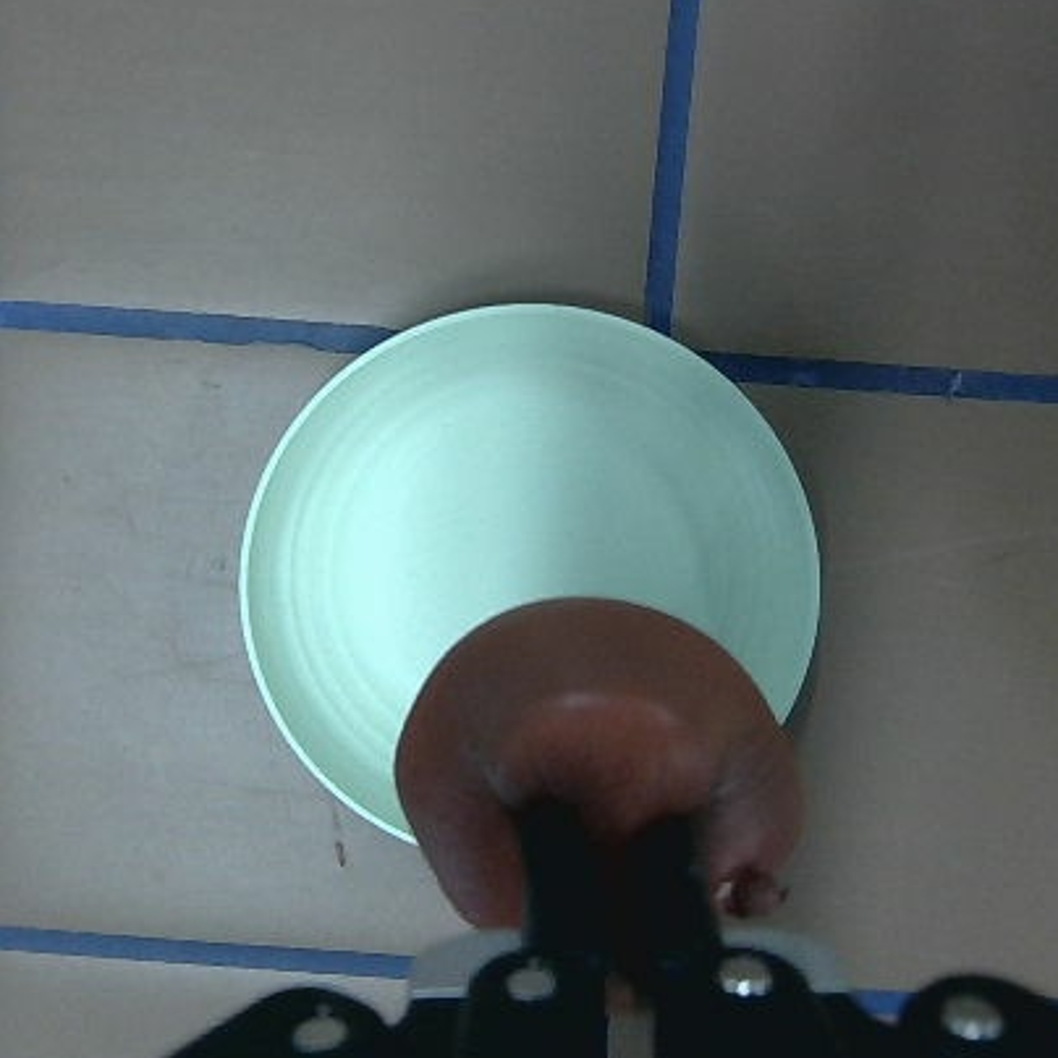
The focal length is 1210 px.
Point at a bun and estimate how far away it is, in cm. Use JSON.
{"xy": [593, 776], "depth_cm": 15.8}
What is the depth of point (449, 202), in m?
0.426
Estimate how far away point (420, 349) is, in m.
0.412
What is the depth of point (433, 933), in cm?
46.7
